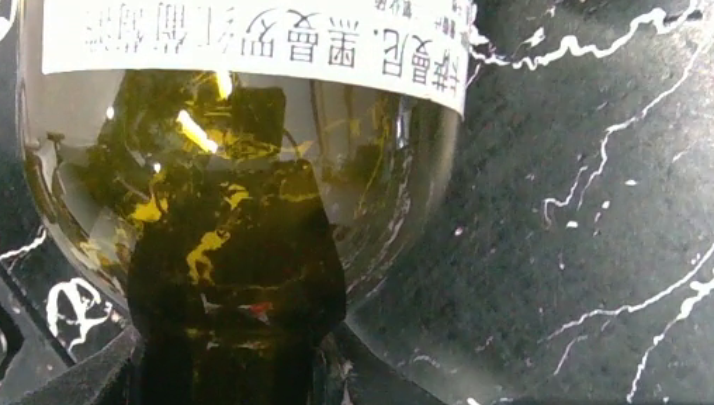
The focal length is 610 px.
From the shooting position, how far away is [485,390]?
0.599 ft

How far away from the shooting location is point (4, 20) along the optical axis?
0.771 feet

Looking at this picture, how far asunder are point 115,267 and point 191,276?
0.040 feet

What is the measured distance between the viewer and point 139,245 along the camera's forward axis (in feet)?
0.27

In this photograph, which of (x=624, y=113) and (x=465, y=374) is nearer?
(x=624, y=113)

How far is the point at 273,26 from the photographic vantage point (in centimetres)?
7.2

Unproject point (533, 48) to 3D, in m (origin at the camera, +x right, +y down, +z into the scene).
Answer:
(0.044, -0.039, 0.165)

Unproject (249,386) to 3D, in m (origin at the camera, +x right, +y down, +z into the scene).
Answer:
(-0.018, 0.030, 0.096)

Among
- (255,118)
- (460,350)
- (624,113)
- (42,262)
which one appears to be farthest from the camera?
(42,262)

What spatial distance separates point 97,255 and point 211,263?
0.059 ft

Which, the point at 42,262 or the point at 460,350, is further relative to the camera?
the point at 42,262

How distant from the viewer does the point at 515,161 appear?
6.72 inches

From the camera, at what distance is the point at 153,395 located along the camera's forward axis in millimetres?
101

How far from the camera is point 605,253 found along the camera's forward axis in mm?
166

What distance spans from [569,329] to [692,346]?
0.03 m

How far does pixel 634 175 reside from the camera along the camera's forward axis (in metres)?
0.16

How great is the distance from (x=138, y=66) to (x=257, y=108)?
0.01 meters

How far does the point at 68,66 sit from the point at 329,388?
0.06 m

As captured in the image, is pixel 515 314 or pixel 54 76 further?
pixel 515 314

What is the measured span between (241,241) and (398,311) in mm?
115

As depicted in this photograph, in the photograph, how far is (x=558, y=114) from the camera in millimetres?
165

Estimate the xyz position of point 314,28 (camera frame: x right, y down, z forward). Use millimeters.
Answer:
(-5, -20, 73)

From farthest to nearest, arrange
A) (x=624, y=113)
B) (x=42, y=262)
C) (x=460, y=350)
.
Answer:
(x=42, y=262), (x=460, y=350), (x=624, y=113)
